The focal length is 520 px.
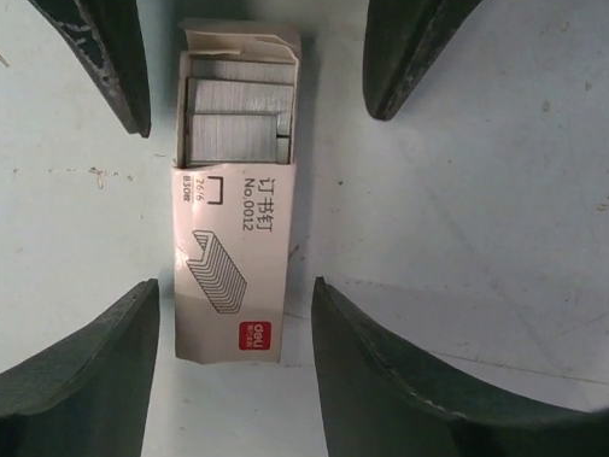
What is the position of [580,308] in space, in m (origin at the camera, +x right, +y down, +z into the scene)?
(0.081, 0.024, 0.164)

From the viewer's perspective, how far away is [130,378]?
10.2 cm

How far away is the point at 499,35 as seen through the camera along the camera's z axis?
0.136 m

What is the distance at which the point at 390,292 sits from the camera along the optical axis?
0.157 m

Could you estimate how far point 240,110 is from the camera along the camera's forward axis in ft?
0.425

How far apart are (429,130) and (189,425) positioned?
118mm

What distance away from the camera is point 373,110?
12.7 centimetres

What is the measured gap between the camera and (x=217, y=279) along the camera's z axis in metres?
0.130

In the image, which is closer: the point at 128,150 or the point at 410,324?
the point at 128,150

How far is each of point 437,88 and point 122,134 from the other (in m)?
0.083

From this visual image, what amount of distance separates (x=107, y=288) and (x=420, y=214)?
3.68 inches

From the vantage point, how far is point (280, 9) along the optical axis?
0.129 metres

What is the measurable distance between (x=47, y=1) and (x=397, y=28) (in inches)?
2.57

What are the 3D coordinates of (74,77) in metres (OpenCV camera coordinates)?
(-0.060, -0.040, 0.130)

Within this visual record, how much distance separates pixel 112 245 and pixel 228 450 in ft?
0.265

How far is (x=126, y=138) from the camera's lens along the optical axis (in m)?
0.136

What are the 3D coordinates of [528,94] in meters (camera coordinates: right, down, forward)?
(0.057, -0.034, 0.141)

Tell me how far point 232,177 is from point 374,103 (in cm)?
3.8

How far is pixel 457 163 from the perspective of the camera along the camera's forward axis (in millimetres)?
146

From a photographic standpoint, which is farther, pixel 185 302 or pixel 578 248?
pixel 578 248

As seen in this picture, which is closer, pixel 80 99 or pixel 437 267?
pixel 80 99
